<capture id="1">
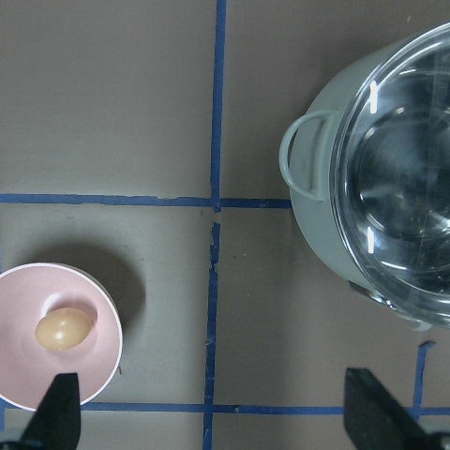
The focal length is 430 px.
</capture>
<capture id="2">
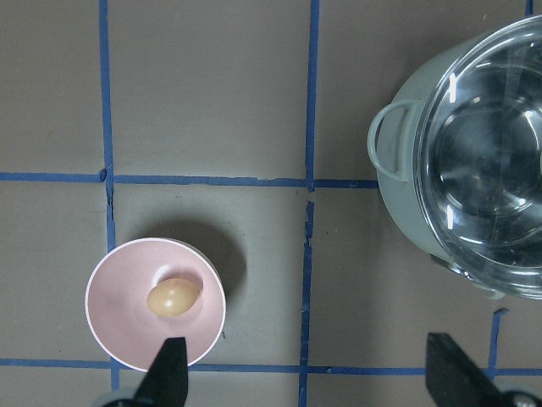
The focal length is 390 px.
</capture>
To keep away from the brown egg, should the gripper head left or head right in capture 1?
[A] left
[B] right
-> B
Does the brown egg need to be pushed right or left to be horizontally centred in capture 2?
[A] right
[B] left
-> A
